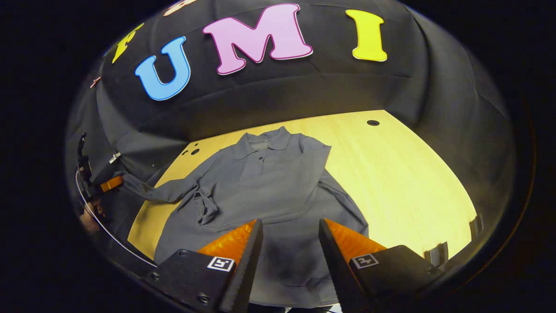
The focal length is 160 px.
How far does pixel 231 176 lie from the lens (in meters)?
0.450

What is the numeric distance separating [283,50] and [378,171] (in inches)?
20.50

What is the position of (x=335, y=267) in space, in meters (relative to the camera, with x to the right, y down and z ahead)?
(0.037, 0.085, 0.070)

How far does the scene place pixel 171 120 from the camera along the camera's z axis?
589 millimetres

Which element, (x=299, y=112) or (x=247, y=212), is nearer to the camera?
(x=247, y=212)

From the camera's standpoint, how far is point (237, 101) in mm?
579

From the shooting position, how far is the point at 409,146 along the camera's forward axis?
0.352m

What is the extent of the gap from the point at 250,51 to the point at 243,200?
535mm

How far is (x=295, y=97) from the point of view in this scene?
0.568 meters

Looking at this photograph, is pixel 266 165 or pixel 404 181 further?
pixel 266 165

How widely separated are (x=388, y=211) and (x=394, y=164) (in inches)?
6.49

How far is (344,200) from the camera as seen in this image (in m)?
0.283

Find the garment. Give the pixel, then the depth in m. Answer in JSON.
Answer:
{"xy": [266, 183], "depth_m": 0.385}

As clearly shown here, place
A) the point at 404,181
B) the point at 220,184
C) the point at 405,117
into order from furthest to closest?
the point at 405,117, the point at 220,184, the point at 404,181

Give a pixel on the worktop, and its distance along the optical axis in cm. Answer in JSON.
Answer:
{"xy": [397, 172], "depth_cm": 29.9}

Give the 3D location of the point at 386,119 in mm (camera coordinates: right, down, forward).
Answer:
(463, -181, 508)

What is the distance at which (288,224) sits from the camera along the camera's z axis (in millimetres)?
281

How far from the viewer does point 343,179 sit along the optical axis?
1.127 feet

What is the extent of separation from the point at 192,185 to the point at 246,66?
50.2 cm
